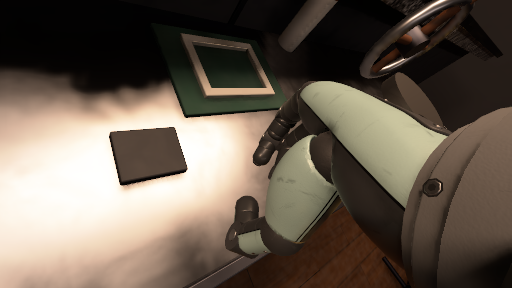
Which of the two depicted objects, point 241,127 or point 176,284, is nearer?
point 176,284

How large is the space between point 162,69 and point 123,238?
0.633ft

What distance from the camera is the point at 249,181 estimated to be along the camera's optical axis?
0.281 m

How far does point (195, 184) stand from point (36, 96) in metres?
0.155

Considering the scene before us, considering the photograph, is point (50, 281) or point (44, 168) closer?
point (50, 281)

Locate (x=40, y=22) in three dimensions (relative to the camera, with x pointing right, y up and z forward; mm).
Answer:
(-212, 120, 233)

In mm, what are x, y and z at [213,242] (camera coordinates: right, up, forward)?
(-41, -94, 226)

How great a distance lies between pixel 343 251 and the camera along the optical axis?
58.12 inches

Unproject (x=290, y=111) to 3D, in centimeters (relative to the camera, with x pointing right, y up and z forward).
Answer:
(2.3, 2.2, 15.8)

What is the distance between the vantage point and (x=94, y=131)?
0.702 feet

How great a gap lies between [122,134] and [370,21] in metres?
0.700

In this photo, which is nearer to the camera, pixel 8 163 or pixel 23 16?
pixel 8 163

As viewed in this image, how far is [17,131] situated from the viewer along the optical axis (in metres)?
0.184

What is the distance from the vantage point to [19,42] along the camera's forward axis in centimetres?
21.4

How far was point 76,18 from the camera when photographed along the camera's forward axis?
0.256m

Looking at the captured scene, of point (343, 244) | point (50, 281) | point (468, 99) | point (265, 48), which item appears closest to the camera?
point (50, 281)

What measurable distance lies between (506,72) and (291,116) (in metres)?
2.666

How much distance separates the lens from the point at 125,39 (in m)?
0.278

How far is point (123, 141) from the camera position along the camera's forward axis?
0.214 meters

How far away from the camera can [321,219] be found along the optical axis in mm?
96

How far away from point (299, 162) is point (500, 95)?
272.0 centimetres

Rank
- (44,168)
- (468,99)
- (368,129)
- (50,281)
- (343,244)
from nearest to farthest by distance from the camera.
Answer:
(368,129), (50,281), (44,168), (343,244), (468,99)

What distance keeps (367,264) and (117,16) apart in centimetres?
179.9
